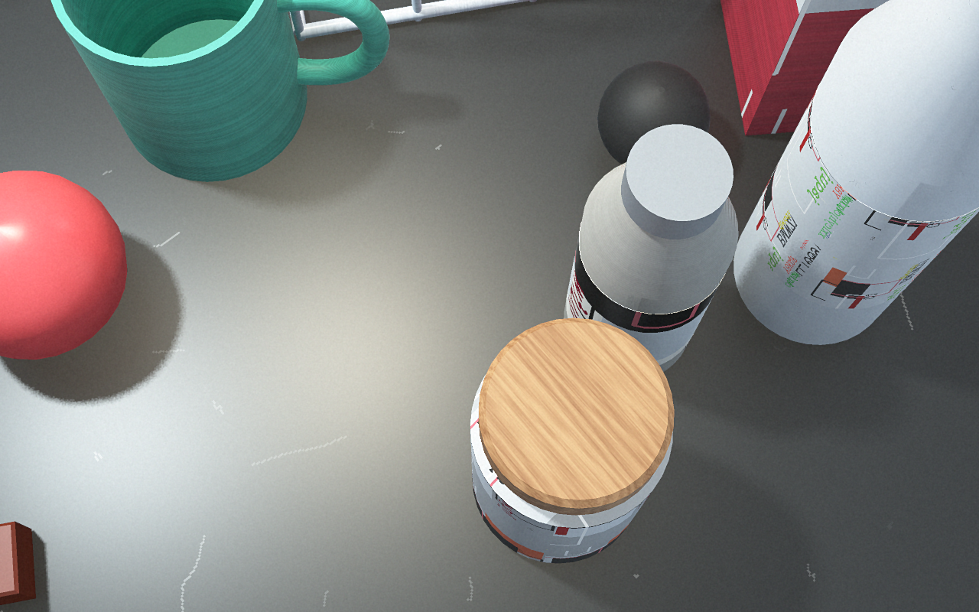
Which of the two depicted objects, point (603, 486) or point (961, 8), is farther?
point (603, 486)

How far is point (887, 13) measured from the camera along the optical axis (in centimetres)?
31.4

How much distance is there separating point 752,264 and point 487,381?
0.456ft

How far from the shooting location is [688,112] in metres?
0.44

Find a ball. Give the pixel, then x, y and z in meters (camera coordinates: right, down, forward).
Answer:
(649,105), at (0.059, -0.073, 0.436)

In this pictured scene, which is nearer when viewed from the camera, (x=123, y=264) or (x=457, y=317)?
(x=123, y=264)

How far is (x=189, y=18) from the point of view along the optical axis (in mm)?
487

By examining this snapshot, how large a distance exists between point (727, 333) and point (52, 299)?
0.793ft

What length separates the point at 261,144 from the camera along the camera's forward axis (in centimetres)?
45.8

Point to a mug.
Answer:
(217,84)

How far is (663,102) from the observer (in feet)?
1.43

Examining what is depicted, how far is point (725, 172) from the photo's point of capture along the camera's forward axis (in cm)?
33.3

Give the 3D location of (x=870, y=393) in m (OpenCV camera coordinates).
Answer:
(0.142, 0.033, 0.443)

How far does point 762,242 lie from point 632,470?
12.3 cm

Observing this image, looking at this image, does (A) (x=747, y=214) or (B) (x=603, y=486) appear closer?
(B) (x=603, y=486)

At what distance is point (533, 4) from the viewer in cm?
49.9

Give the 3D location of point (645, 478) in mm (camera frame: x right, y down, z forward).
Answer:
(43, 48, 329)

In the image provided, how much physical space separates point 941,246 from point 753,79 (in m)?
0.12

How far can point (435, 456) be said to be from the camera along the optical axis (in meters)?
0.43
